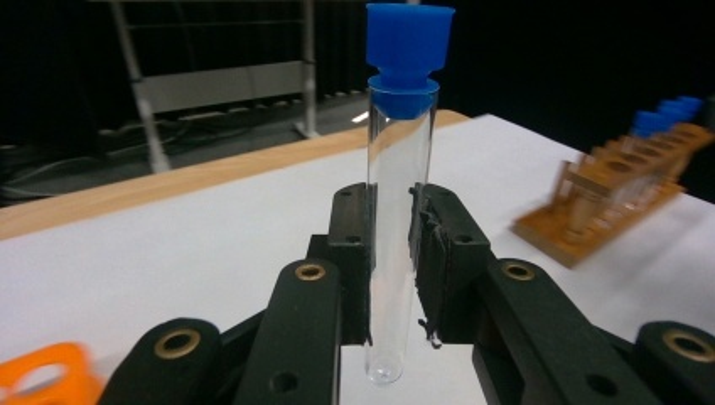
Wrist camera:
[request] What is the distance between the camera and the tube near (398, 210)? Give it in meters.
[reply] 0.07
[request] From this vantage point, how far off is the wooden rack near (616, 191)? Give it in meters.
[reply] 0.28
[request] What distance separates the point at (285, 137) from the camera? Give it in meters.
[reply] 1.96
[request] Along the camera's depth axis, how much farther is the point at (154, 64) than the point at (638, 149)? Give it in meters.
[reply] 1.32
[request] Can you tell how far the point at (46, 189) is from the camera? Give it in meters.
[reply] 1.46
